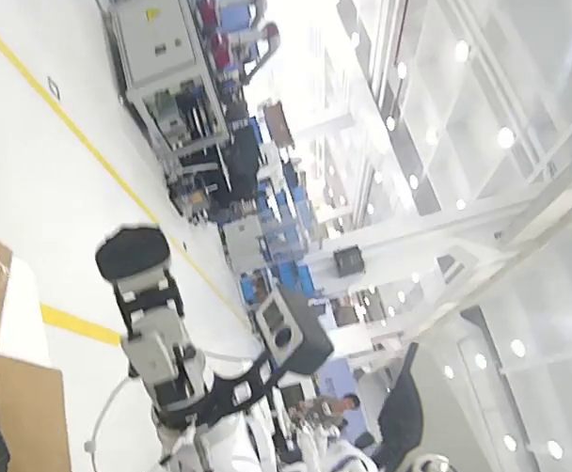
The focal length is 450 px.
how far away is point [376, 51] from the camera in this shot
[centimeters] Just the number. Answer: 871.8
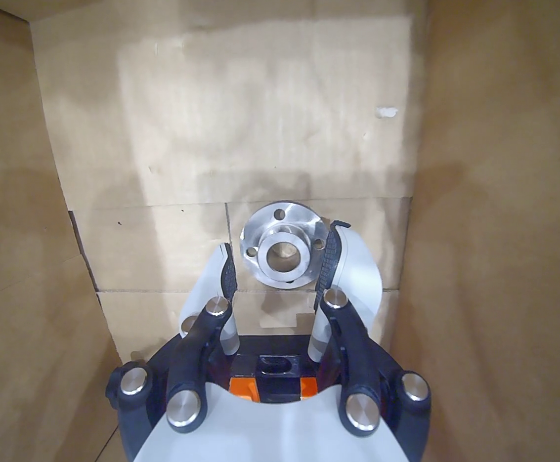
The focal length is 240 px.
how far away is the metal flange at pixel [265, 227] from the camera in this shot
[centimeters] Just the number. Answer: 14.0
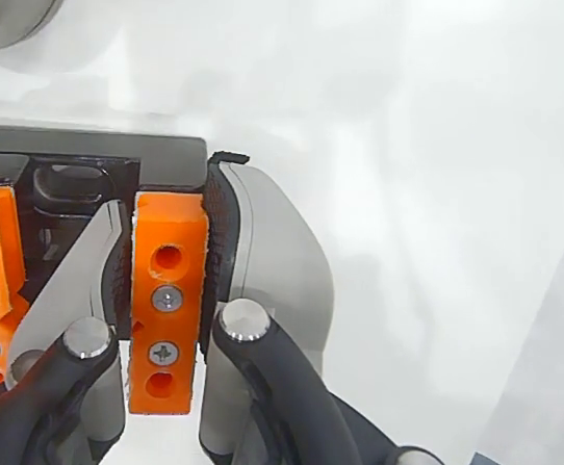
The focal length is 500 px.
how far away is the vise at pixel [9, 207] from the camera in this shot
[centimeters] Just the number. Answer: 10.1
